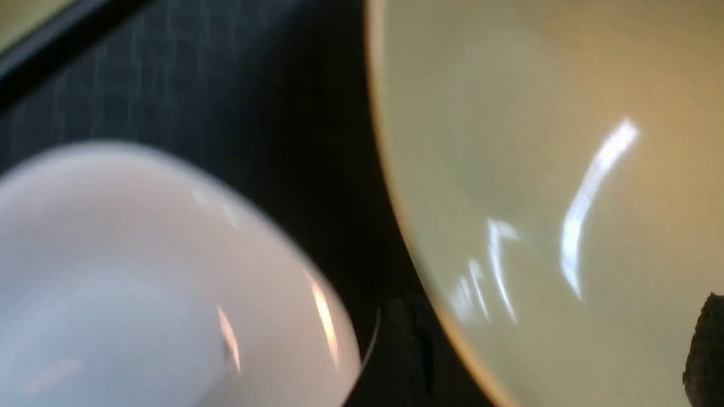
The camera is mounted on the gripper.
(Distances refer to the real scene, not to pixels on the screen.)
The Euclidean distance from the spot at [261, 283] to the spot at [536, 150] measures 13.2 cm.
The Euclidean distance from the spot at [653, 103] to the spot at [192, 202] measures 19.4 cm.
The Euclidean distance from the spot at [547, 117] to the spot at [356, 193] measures 9.0 cm.
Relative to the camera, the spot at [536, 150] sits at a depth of 23.9 cm.
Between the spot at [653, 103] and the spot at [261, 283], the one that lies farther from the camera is the spot at [653, 103].
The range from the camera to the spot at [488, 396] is 13.8 cm.
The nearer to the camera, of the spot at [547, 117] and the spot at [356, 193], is the spot at [356, 193].
